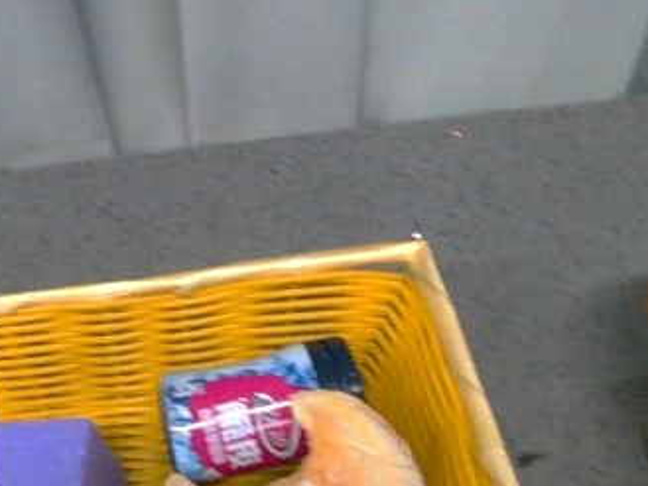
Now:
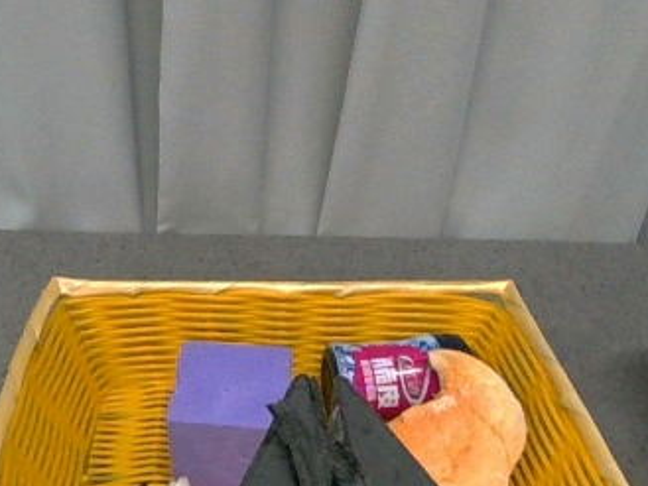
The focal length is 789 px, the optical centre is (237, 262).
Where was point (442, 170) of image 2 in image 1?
[344, 45]
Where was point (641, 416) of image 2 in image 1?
[613, 393]
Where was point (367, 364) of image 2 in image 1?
[209, 416]
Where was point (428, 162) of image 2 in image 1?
[322, 39]
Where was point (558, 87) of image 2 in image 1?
out of view
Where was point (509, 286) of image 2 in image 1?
[421, 249]
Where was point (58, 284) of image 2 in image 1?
out of view
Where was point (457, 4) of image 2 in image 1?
out of view
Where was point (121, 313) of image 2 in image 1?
out of view
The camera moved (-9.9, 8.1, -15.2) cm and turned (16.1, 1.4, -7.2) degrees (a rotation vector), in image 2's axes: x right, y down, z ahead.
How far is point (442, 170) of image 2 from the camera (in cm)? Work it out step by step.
Same point in image 1: (344, 45)
Lens distortion: small
Without the rotation = (344, 45) rotated by (-16.1, -1.4, 7.2) degrees = (333, 285)
Shift in y = 285 − 170 = 115 px
Pixels from centre = 285 − 262 = 23 px
Depth = (focal length × move down − pixels from centre × move ahead) ÷ shift = (789 × 8.1 − 23 × (-15.2)) ÷ 115 = (6390.9 − (-349.6)) ÷ 115 = 6740.5 ÷ 115 = 58.6 cm
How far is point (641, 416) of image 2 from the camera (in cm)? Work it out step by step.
Same point in image 1: (613, 393)
Lens distortion: small
Without the rotation = (613, 393) rotated by (-16.1, -1.4, 7.2) degrees = (591, 687)
Shift in y = 687 − 416 = 271 px
Pixels from centre = 687 − 262 = 425 px
Depth = (focal length × move down − pixels from centre × move ahead) ÷ shift = (789 × 8.1 − 425 × (-15.2)) ÷ 271 = (6390.9 − (-6460)) ÷ 271 = 12850.9 ÷ 271 = 47.4 cm
